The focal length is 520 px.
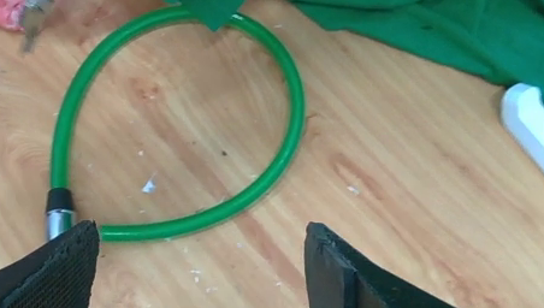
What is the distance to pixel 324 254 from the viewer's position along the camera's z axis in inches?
4.73

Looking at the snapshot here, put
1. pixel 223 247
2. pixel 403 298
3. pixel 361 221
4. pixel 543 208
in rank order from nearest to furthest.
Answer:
pixel 403 298 → pixel 223 247 → pixel 361 221 → pixel 543 208

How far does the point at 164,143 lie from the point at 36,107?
0.106 meters

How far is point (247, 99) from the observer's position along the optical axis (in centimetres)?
43.5

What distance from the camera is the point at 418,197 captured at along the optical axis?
0.426 m

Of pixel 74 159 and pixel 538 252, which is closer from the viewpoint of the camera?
pixel 74 159

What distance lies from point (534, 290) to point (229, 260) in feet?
0.775

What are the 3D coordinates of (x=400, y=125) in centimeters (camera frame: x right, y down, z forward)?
(10.7, -2.4, 45.2)

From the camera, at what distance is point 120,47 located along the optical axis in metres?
0.433

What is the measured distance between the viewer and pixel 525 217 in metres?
0.438

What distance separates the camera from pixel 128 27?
432mm

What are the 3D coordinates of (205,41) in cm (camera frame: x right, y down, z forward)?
(-5.9, -9.8, 45.1)

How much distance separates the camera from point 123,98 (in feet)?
1.356

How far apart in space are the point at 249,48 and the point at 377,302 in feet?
1.279

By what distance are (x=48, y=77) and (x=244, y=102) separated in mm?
162

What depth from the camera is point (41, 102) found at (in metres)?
0.398

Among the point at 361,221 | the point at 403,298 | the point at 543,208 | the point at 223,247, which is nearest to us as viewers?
the point at 403,298

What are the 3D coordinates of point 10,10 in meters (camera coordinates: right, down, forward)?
(-0.208, -0.114, 0.394)

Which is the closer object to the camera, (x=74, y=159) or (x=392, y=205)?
(x=74, y=159)

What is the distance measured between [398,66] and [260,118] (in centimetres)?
14.1

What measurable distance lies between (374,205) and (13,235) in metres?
0.272

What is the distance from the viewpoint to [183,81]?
43.1 centimetres

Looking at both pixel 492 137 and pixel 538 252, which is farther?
pixel 492 137
